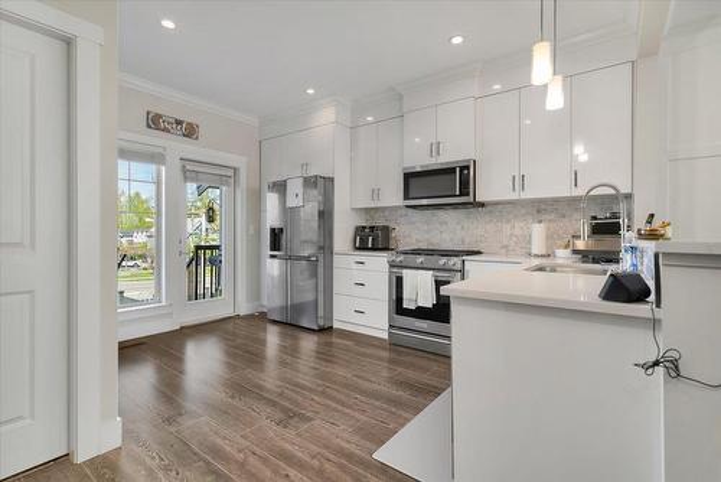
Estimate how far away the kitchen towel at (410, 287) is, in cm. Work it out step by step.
Endpoints: (410, 269), (409, 309)
Real size ≈ 38.0 cm
Size in pixels = √((410 − 409)² + (309 − 269)²) = 40 px
Focal length ≈ 350 px
Depth = focal length × real size ÷ size in pixels = 350 × 38.0 ÷ 40 = 332.5 cm
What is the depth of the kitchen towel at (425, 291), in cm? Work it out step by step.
Endpoints: (426, 271), (426, 307)
Real size ≈ 34.1 cm
Size in pixels = 307 − 271 = 36 px
Depth = focal length × real size ÷ size in pixels = 350 × 34.1 ÷ 36 = 331.5 cm
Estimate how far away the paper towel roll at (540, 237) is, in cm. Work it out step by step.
Endpoints: (539, 222), (539, 256)
Real size ≈ 30.0 cm
Size in pixels = 256 − 222 = 34 px
Depth = focal length × real size ÷ size in pixels = 350 × 30.0 ÷ 34 = 308.8 cm
